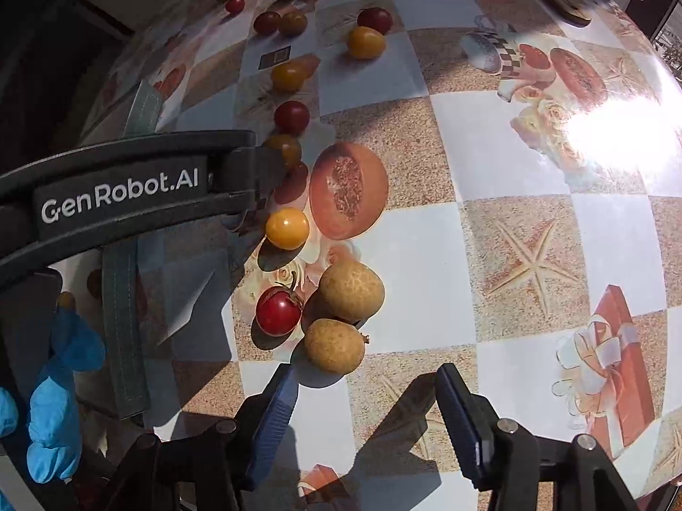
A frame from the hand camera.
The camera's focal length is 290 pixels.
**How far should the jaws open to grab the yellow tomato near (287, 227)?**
2.1 cm

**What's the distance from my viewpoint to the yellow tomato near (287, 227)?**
12.9 cm

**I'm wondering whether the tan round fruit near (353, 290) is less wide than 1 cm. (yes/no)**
no

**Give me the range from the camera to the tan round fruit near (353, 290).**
11.5 cm

